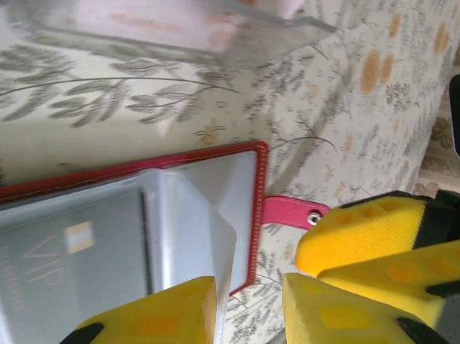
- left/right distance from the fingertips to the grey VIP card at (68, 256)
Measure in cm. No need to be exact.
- 7 cm to the left.
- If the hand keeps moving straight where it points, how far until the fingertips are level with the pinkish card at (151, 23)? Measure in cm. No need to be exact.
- 5 cm.
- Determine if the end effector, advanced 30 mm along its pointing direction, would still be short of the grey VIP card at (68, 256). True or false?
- False.
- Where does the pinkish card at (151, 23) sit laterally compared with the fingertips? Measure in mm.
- 35 mm to the left.
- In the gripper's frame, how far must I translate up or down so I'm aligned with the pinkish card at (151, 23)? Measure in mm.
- 77 mm up.
